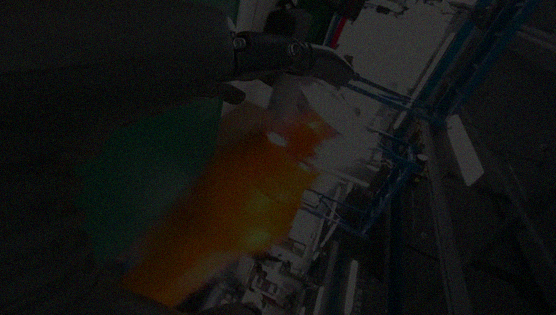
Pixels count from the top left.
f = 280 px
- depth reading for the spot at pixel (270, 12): 98.0 cm
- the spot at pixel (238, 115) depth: 103.6 cm
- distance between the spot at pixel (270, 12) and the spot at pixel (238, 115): 37.8 cm
